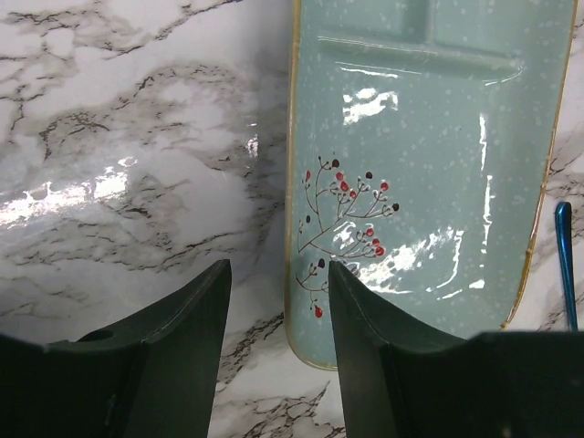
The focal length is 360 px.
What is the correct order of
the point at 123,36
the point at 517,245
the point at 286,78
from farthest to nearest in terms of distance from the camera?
the point at 517,245 > the point at 286,78 > the point at 123,36

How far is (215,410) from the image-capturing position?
183 mm

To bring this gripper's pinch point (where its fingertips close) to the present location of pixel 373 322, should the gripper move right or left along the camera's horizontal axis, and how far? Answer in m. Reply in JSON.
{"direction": "right", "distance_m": 0.025}

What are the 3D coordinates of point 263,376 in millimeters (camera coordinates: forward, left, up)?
(187, 16, -80)

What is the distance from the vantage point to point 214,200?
0.161 meters

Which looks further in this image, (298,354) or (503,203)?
(503,203)

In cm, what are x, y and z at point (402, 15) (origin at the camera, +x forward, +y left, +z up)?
(15.5, -4.7, 9.1)

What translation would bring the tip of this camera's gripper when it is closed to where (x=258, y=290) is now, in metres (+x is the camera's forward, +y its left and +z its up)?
(0.027, 0.011, -0.014)

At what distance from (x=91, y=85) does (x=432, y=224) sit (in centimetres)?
17.0

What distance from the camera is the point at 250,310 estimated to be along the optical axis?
0.177 metres

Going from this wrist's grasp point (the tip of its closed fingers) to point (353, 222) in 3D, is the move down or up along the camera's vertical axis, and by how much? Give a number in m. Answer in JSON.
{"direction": "up", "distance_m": 0.019}

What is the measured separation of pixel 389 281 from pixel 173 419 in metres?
0.132

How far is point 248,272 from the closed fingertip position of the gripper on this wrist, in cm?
2.9

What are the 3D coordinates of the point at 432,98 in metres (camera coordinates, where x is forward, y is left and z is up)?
(0.170, -0.066, 0.060)

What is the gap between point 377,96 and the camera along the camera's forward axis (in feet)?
0.529

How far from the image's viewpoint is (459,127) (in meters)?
0.180

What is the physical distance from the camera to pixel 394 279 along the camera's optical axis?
0.618ft

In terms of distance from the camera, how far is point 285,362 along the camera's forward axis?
189mm

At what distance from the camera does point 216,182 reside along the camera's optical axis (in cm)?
15.9

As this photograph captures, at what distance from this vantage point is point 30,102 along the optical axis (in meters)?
0.133

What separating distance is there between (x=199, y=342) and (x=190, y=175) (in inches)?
3.10

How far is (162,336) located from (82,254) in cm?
9.7

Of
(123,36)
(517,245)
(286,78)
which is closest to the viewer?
(123,36)

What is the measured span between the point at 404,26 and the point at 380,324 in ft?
0.445

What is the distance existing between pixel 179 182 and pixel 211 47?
0.058 meters

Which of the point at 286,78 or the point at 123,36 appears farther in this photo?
the point at 286,78
